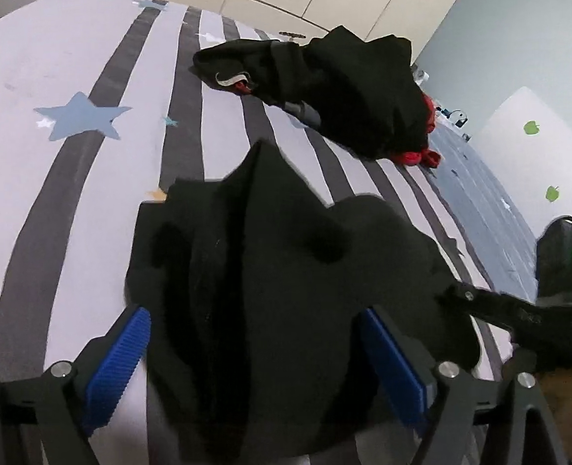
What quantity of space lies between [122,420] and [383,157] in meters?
0.51

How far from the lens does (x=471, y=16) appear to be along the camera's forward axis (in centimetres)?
106.1

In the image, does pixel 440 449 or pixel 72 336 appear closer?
pixel 440 449

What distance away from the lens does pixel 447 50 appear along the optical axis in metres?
1.25

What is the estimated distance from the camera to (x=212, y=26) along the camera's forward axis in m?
0.58

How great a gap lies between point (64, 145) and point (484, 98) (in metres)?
1.76

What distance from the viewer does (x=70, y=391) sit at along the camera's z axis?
57 mm

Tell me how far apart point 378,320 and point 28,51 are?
48.8cm

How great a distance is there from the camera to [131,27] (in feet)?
1.32

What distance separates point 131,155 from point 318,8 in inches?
57.08

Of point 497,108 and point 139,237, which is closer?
point 139,237

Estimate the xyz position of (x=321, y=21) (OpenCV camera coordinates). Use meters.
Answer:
(0.201, -1.053, 1.254)

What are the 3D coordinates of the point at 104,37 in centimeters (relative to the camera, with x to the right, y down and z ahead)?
(-28.2, -31.0, 34.2)

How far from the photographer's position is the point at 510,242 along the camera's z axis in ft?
2.25

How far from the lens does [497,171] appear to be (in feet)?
4.54

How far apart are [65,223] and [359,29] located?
5.383 ft

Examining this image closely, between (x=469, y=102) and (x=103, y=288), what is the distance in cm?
176.5

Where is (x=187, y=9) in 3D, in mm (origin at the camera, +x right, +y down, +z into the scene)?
(-249, -593, 615)

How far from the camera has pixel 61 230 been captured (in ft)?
0.54

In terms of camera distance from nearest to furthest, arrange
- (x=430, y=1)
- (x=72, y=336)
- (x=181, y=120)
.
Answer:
(x=72, y=336) < (x=181, y=120) < (x=430, y=1)

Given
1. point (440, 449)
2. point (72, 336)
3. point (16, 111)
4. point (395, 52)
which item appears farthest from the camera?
point (395, 52)

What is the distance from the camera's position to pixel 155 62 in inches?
13.99

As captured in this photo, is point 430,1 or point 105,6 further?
point 430,1
